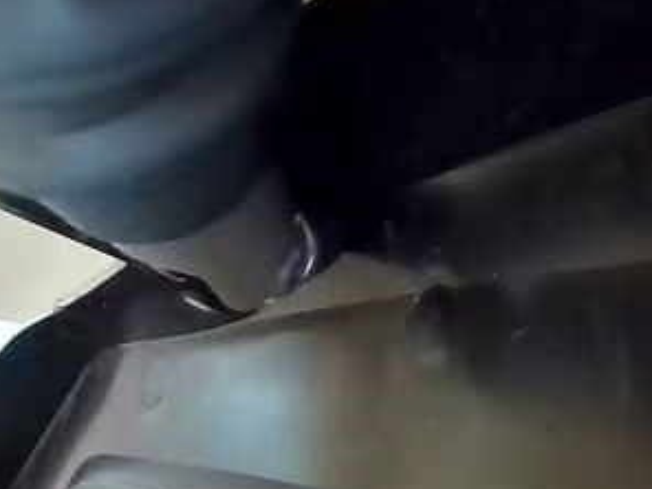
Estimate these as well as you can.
[request] Judge whether the point at 556,340 lies more than 4.7 centimeters away from the camera.
[reply] Yes.
[request] Could you estimate how far the point at 219,29 is from the camera? Reply in plain English.
[reply] It's about 8.0 centimeters away.
[request] What is the depth value of the point at 587,283? Reply in plain English.
[reply] The depth is 9.3 centimeters.
[request] Give me the range from the camera to the point at 128,29. Reply in plain English.
[reply] It's about 7.5 centimeters away.
[request] What's the depth of the point at 628,406 in this frame? Reply in plain English.
[reply] It's about 8.2 centimeters away.
[request] Taking depth into account, what's the distance between the point at 628,406 and the point at 556,340? Reply in plain English.
[reply] That's roughly 1.4 centimeters.
[request] Of the point at 531,223 and the point at 620,454, which is a longer way from the camera? Reply in plain English.
[reply] The point at 531,223 is the more distant one.
